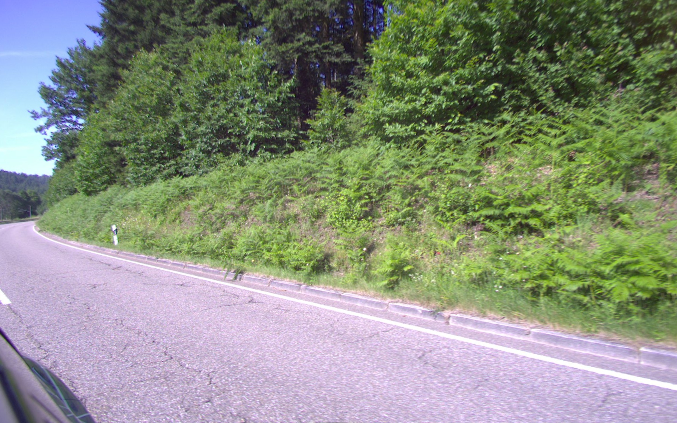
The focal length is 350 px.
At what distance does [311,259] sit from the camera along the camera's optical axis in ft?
23.8

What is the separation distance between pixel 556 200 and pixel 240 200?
28.0 ft

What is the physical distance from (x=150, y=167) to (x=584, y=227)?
900 inches

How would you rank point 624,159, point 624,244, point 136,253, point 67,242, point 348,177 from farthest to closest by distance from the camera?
point 67,242
point 136,253
point 348,177
point 624,159
point 624,244

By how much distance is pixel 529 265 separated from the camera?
16.3 feet

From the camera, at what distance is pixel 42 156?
48487 millimetres

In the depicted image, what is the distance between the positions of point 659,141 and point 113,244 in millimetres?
19211

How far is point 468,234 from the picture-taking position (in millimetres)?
6200

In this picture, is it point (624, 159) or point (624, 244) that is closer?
point (624, 244)

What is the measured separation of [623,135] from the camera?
631 centimetres

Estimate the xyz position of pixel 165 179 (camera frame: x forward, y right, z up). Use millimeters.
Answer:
(21197, -10104, 1818)

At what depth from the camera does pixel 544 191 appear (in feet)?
17.4

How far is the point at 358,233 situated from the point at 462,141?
9.93 ft

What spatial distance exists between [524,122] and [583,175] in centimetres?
280

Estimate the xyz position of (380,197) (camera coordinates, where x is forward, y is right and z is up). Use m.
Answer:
(7.63, 1.03, 0.27)

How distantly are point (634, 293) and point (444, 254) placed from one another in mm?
2721

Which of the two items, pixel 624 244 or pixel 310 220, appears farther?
pixel 310 220

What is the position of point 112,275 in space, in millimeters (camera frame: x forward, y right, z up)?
(10059, -6317, -1808)

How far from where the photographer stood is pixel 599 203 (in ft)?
17.3

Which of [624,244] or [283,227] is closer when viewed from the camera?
[624,244]

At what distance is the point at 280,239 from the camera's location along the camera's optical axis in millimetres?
7946

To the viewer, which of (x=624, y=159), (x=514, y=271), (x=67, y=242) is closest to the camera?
(x=514, y=271)

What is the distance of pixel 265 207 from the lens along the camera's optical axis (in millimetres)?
11100
